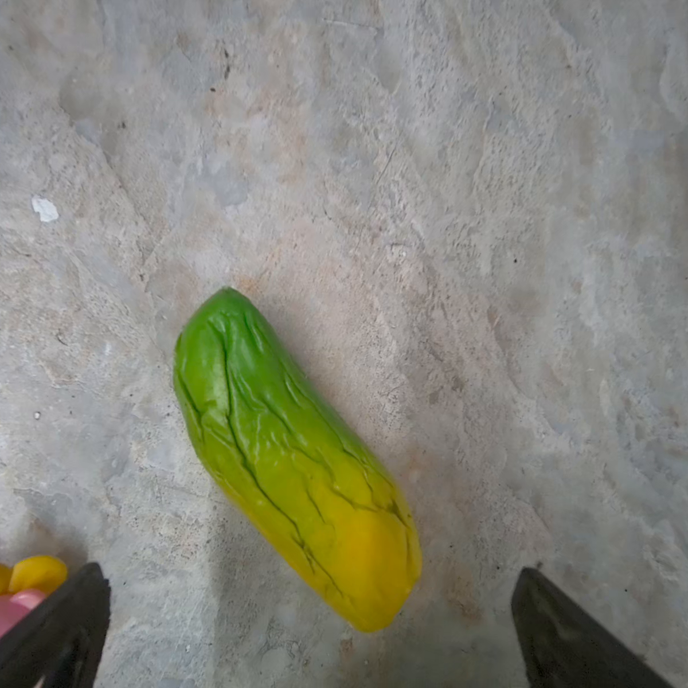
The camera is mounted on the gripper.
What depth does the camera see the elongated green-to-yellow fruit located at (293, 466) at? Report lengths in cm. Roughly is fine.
That's 12 cm.
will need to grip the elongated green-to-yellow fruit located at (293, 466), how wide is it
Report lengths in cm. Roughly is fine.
roughly 4 cm
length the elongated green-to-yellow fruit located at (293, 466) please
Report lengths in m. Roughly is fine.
Roughly 0.11 m.
